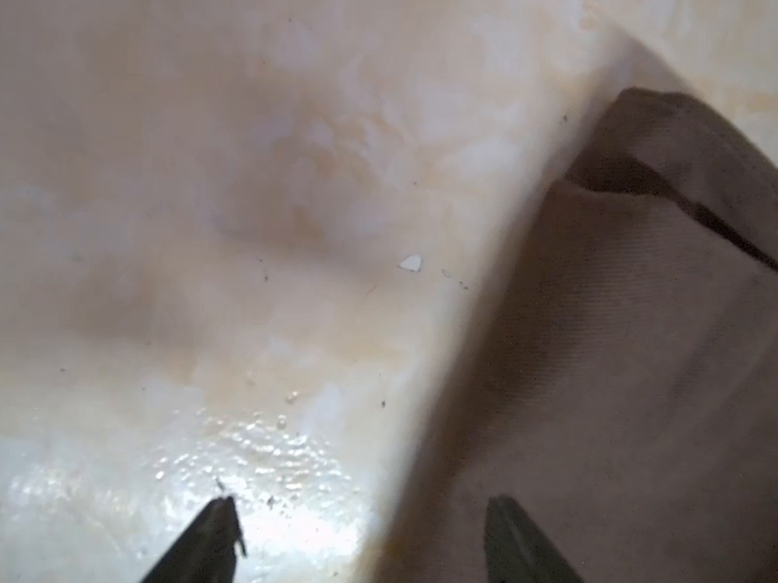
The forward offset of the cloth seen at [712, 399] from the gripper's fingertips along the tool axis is 1.9 inches.
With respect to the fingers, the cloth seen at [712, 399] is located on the right.
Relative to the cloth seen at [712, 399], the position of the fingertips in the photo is lower.
